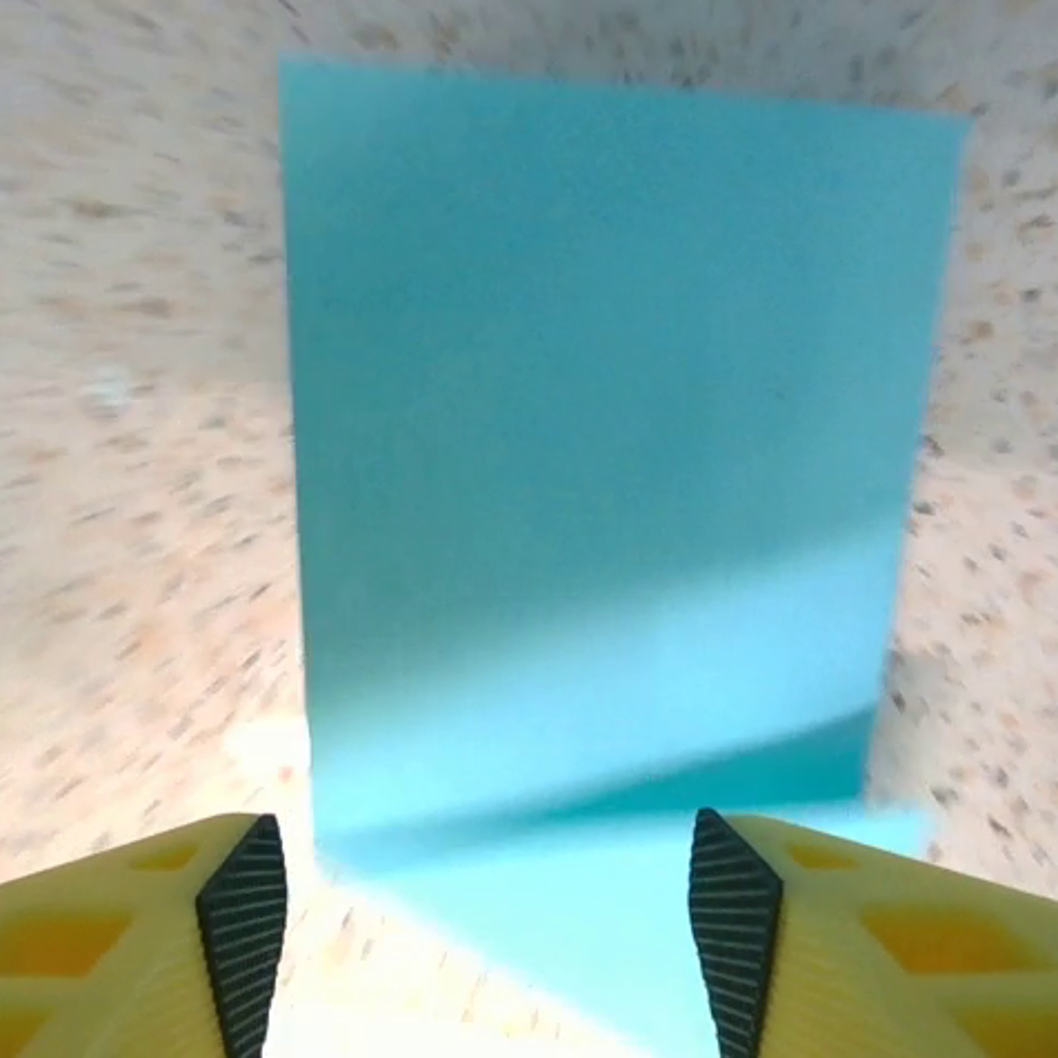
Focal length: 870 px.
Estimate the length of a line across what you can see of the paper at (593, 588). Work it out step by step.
True size: about 17.1 cm
Edges: (570, 998), (623, 90)
Apparent size = sqrt((623 - 570)^2 + (998 - 90)^2) = 910 px
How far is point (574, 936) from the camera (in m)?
0.17
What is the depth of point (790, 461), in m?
0.15
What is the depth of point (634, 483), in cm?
15.0
